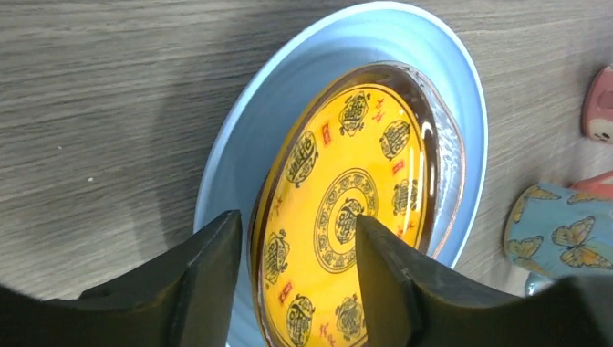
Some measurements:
Prompt: Tell me the distance between point [206, 52] and the light-blue plate at [281, 104]. Measure in centimeters. Tell me briefly.
Response: The distance is about 3.7 cm.

Prompt: Find the real distance, not the image one, between point [229, 47] and the yellow patterned plate at [345, 223]. Measure in centimeters. Tell me briefly.
Response: I get 10.2 cm.

Prompt: Let me know the depth of point [206, 52]. Measure in centimeters. Tell me briefly.
Response: That's 15.7 cm.

Prompt: If you stretched a string from point [474, 210] straight to point [209, 10], how long would it be in centimeters? Tell me briefly.
Response: Somewhere around 20.4 cm.

Prompt: Give me the range from the camera to the yellow patterned plate at [345, 223]. Measure in centimeters. Tell me briefly.
Response: It's 20.3 cm away.

Prompt: Any idea how far point [590, 85] is from point [364, 79] in centimeters? Tell me briefly.
Response: Just about 36.2 cm.

